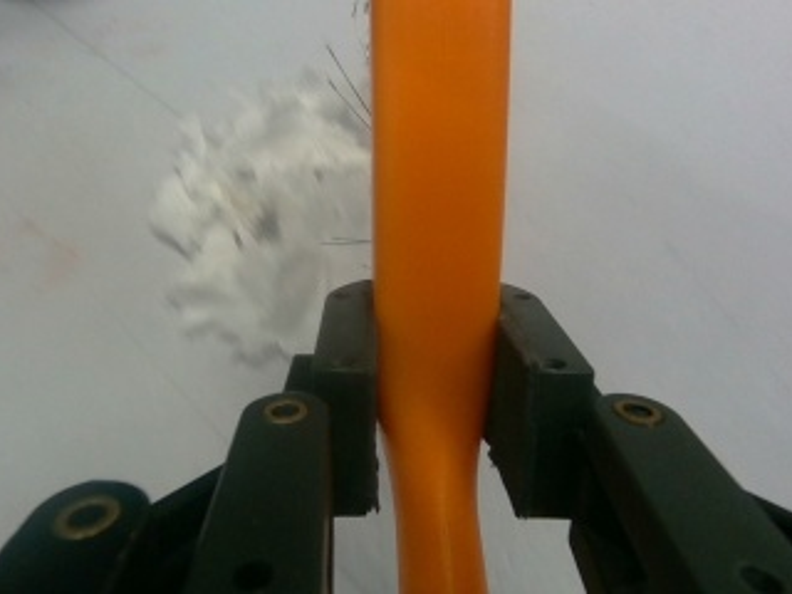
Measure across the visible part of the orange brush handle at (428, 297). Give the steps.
Real size ≈ 2.0 cm
Edges: (377, 297), (498, 297)
Size in pixels = 498 − 377 = 121 px
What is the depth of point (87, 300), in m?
0.231
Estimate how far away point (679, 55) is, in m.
0.268
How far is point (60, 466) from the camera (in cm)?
19.9
